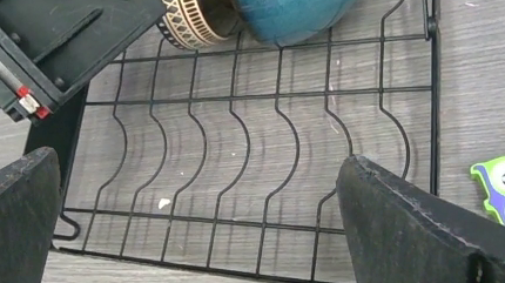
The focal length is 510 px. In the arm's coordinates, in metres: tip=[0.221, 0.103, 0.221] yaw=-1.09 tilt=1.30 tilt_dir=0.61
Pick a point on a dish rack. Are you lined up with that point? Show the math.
Dish rack: at (204, 139)
Going straight down, the gripper lands at: (350, 247)
Offset right in the image ≈ -0.099 m
Offset up in the image ≈ 0.085 m
Image right, in the arm's axes = (cos(yaw), sin(yaw)) = (cos(-1.09), sin(-1.09)) = (0.462, -0.887)
Image up, in the arm's axes = (-sin(yaw), cos(yaw)) = (0.887, 0.462)
Move = offset right × image right + offset up × image up = -0.099 × (0.462, -0.887) + 0.085 × (0.887, 0.462) = (0.030, 0.127) m
Target = tip + move = (0.221, 0.103) + (0.030, 0.127) = (0.251, 0.230) m
Distance to move = √(0.030² + 0.127²) = 0.130 m
Lined up (within 0.02 m)? 0.130 ≥ 0.02, so no
